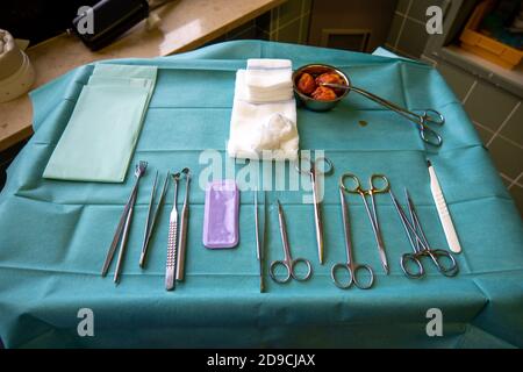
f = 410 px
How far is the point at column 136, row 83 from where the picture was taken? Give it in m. About 0.667 m.
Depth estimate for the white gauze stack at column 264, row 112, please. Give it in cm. About 63.7 cm.
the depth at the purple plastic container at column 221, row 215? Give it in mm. About 540 mm.
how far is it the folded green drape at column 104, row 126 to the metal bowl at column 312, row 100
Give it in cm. About 32.1 cm.
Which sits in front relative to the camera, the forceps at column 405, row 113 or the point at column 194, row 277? The point at column 194, row 277.
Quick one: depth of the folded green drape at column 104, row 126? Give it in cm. About 61.8 cm.
